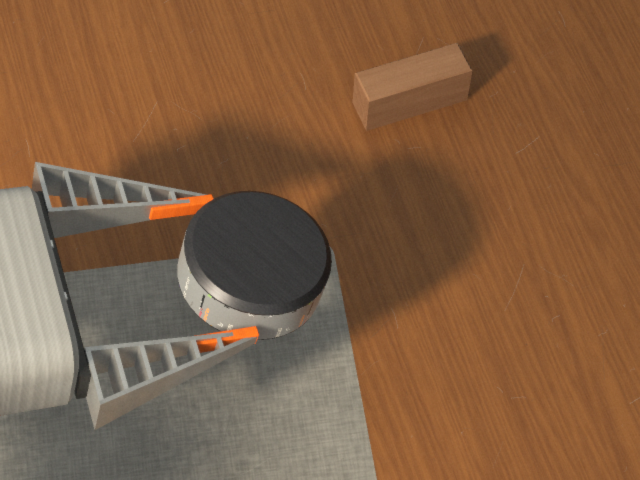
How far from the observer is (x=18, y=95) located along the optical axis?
1.084 metres

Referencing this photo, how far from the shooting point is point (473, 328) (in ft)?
3.282

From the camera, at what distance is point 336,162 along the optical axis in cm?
106.3

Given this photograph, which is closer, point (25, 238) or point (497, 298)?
point (25, 238)

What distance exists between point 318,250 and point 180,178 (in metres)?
0.191

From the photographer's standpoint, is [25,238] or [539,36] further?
[539,36]

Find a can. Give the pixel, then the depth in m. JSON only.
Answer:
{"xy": [254, 263], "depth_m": 0.877}

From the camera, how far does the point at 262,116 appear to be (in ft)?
3.546

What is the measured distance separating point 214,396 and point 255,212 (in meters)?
0.137

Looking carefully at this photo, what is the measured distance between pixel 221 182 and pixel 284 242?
173mm

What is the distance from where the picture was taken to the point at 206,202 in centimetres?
91.0

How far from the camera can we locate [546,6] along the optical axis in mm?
1137

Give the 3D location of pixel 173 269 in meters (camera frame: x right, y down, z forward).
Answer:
(-0.095, 0.019, 1.017)

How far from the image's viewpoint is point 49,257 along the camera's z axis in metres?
0.835

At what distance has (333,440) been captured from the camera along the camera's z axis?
958 millimetres

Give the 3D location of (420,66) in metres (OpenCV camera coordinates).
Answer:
(0.068, -0.117, 1.061)

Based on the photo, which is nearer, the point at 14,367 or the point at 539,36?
the point at 14,367

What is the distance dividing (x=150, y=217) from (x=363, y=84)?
0.215 m
